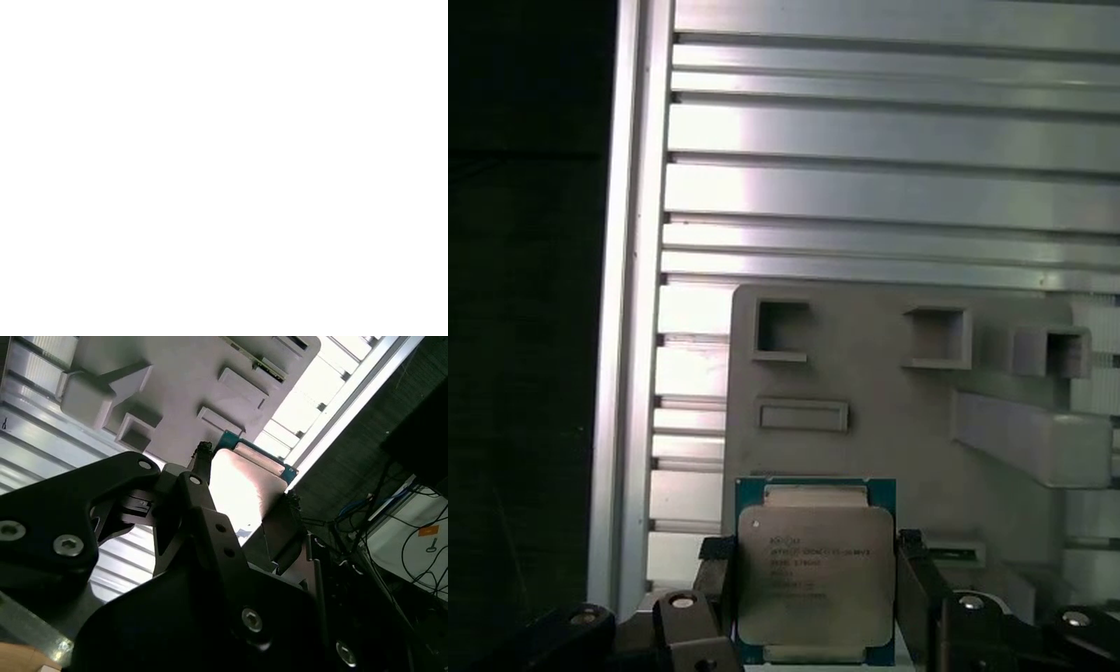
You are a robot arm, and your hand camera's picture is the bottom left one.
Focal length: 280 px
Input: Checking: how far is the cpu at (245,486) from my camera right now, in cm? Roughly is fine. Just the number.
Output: 14
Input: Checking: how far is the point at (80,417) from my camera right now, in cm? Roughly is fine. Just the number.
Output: 19
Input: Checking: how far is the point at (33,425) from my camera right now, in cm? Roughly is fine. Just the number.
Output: 34
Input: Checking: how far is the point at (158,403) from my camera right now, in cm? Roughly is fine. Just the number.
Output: 32
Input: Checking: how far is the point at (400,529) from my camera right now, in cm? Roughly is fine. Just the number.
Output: 128
